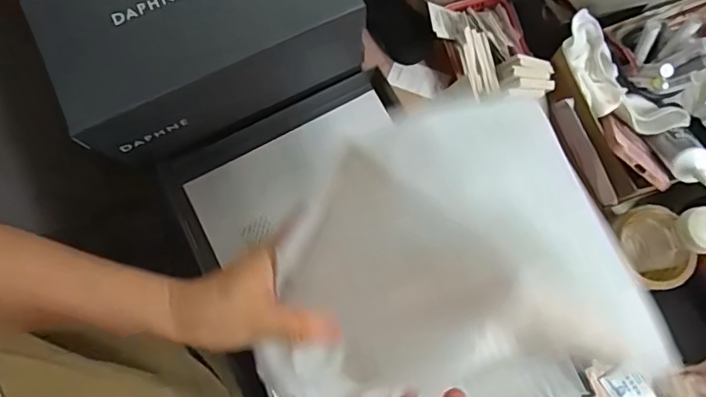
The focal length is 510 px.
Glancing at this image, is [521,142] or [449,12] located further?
[449,12]

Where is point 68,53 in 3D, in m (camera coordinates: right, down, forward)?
(-0.263, -0.135, 0.478)

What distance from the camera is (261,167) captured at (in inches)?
25.93

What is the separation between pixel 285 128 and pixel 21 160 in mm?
1144

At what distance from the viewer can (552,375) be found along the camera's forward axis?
0.516m

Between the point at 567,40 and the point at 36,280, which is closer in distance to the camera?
the point at 36,280

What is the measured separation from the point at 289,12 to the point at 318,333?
12.17 inches

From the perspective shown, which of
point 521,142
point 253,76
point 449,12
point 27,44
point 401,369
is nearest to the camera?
point 521,142

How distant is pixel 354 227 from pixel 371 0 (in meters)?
0.440

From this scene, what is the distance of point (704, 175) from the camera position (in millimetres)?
468

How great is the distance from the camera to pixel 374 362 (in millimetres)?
362

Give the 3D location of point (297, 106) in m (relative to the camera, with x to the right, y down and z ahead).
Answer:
(-0.068, -0.115, 0.633)

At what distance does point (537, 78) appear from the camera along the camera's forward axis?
57.4cm

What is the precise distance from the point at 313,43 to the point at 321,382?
32.4 centimetres

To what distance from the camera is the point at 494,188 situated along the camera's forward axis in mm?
335

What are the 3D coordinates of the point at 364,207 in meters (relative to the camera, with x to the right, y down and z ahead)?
(0.008, 0.006, 0.346)

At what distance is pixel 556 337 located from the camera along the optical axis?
0.334 m

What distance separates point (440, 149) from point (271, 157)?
1.185ft

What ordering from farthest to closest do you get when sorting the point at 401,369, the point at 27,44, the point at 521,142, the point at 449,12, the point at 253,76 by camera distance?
the point at 27,44, the point at 449,12, the point at 253,76, the point at 401,369, the point at 521,142

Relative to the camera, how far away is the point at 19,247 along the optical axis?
36.5cm

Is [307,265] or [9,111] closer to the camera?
[307,265]

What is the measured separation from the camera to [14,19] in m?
1.361

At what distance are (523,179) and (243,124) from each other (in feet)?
1.248
